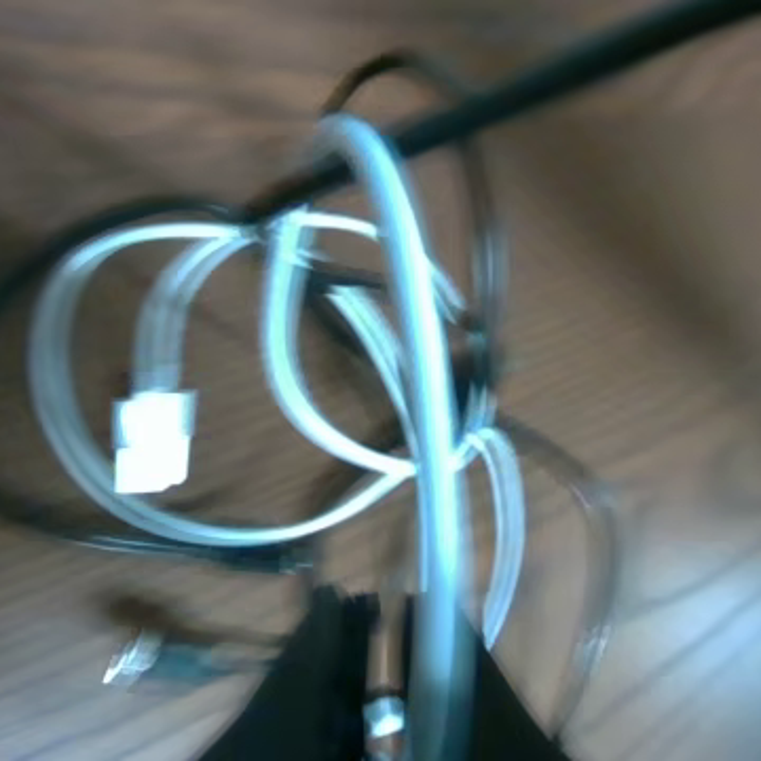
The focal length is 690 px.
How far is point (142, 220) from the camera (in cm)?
20.5
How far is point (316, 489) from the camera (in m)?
0.22
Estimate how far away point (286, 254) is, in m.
0.23
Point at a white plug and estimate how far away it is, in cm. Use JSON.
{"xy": [153, 415], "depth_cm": 19.3}
